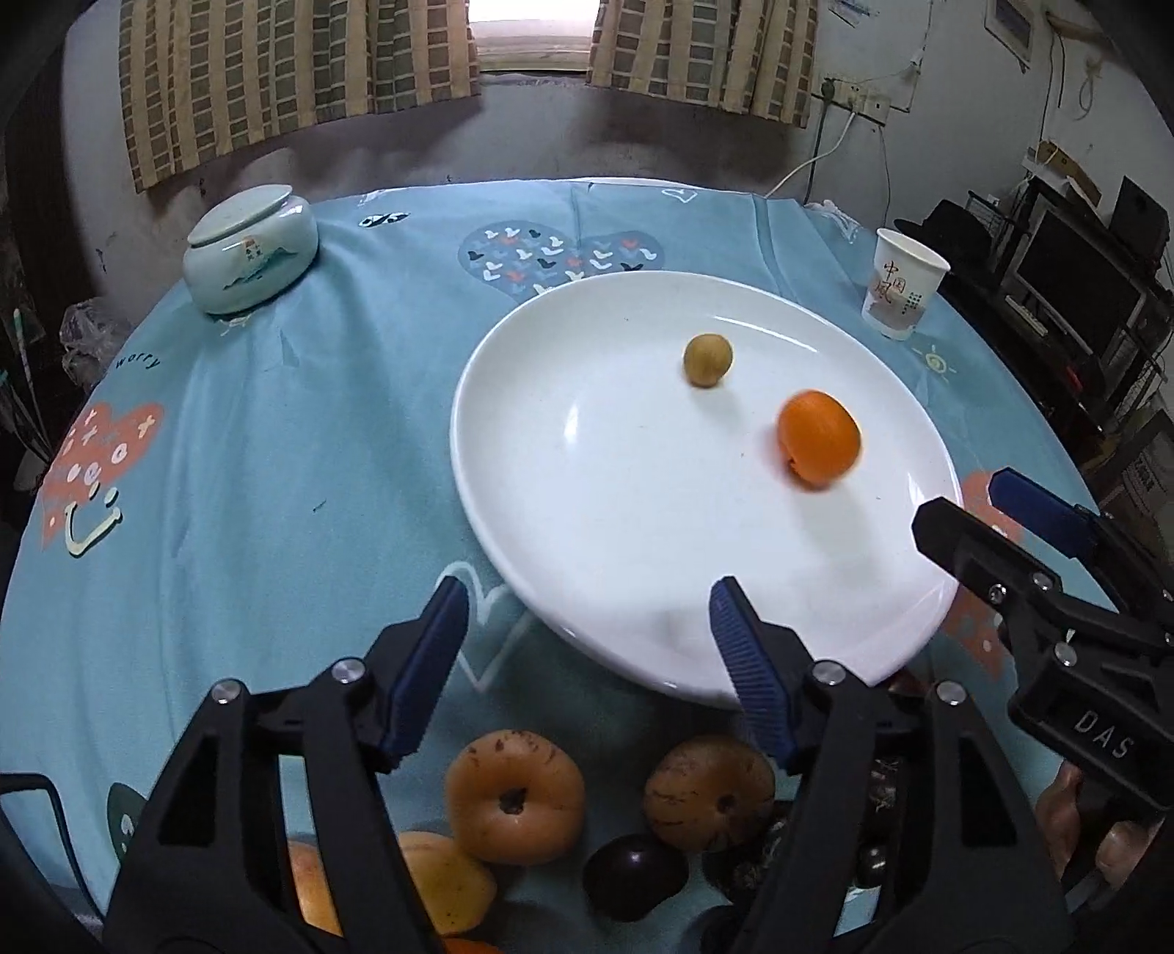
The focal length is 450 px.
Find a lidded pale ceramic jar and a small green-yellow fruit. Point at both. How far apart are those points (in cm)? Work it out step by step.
Lidded pale ceramic jar: at (249, 249), depth ≈ 25.1 cm
Small green-yellow fruit: at (708, 358), depth ≈ 23.0 cm
Gap in the image plane ≈ 35.0 cm
Depth gap = 25.1 - 23.0 = 2.1 cm
Total distance = √(gap in the image plane² + depth gap²) = √(35.0² + 2.1²) = 35.1 cm
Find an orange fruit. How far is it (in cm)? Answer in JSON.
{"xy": [819, 438], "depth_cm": 18.2}
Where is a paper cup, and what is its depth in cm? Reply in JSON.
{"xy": [905, 282], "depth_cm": 27.7}
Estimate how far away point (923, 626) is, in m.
0.130
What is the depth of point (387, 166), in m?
0.748
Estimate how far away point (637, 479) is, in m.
0.201
